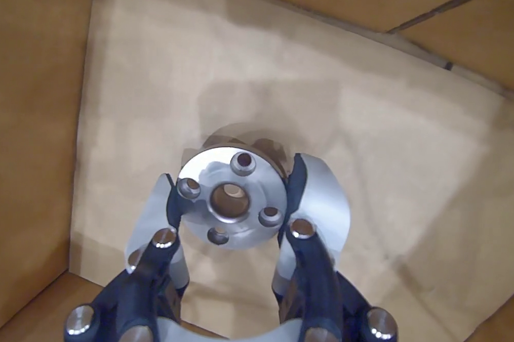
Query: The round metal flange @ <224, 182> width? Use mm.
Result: approximately 47 mm
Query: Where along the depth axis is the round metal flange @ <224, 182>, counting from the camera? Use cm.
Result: approximately 10.8 cm
